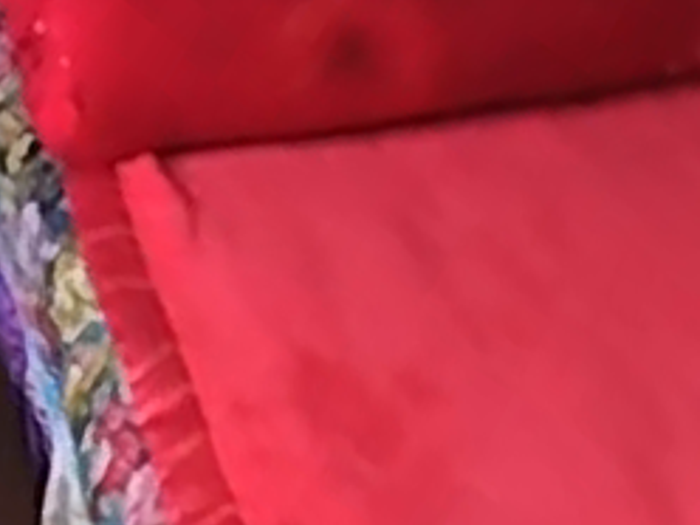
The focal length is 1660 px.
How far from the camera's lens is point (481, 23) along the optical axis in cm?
128.8

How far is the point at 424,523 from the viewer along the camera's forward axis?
38.98 inches

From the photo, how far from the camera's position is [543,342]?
1.12m

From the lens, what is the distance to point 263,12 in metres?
1.25

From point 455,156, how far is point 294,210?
0.455 feet

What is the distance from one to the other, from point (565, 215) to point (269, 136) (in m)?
0.24

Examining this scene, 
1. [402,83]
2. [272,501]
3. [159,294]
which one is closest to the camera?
[272,501]

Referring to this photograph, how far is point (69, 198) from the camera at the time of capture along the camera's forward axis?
1253 mm

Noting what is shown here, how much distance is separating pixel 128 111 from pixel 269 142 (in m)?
0.11

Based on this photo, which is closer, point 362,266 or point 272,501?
point 272,501

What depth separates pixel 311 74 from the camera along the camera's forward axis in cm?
127.7

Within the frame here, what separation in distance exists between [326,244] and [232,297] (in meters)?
0.08

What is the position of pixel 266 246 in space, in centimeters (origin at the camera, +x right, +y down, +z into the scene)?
(-5.8, -1.1, 119.3)

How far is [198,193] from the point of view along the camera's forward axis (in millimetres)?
1238

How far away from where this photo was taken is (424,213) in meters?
1.23

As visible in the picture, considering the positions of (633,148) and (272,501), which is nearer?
(272,501)

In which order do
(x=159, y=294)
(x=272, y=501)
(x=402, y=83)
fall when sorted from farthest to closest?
1. (x=402, y=83)
2. (x=159, y=294)
3. (x=272, y=501)

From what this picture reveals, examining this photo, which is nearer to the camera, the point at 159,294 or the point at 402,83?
the point at 159,294

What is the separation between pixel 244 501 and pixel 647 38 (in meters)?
0.58

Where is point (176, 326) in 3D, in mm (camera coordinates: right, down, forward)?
(-115, 42, 1133)

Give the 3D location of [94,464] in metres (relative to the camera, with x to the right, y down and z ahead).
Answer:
(-0.161, 0.128, 1.093)

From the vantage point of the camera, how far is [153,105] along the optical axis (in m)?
1.26

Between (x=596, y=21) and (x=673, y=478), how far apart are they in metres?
0.47
